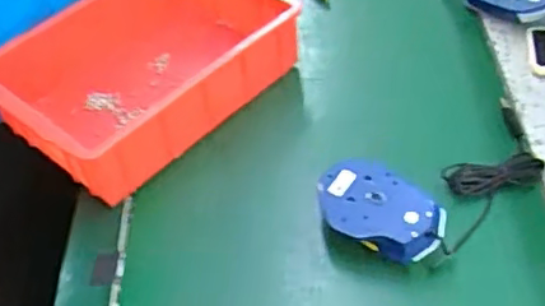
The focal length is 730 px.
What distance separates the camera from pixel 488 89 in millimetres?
764

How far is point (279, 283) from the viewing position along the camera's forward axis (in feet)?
2.147

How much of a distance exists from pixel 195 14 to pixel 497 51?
1.129 feet

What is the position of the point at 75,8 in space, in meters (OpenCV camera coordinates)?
(-0.209, -0.154, 0.793)

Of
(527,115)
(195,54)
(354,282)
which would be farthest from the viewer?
(195,54)

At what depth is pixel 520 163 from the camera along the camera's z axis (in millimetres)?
695

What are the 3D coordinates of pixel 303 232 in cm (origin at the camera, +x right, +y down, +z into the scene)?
(2.8, 7.2, 66.8)

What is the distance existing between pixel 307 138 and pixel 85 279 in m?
0.253

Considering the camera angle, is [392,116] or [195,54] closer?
[392,116]

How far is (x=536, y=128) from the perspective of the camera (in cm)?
73.3

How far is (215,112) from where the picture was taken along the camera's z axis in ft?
2.505

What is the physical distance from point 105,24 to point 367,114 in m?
0.300

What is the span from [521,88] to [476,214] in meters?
0.186

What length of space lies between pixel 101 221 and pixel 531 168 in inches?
16.08

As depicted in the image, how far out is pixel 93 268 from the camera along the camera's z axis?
66.2 cm

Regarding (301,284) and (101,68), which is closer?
(301,284)

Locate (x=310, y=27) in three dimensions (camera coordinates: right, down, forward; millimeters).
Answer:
(46, -153, 889)

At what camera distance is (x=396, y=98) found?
767 millimetres

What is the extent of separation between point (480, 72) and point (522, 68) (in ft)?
0.166

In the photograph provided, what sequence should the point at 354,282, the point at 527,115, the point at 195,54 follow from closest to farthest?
the point at 354,282, the point at 527,115, the point at 195,54

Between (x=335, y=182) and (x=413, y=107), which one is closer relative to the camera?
(x=335, y=182)

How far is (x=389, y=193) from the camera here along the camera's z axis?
2.105ft

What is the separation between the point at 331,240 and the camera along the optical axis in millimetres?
654
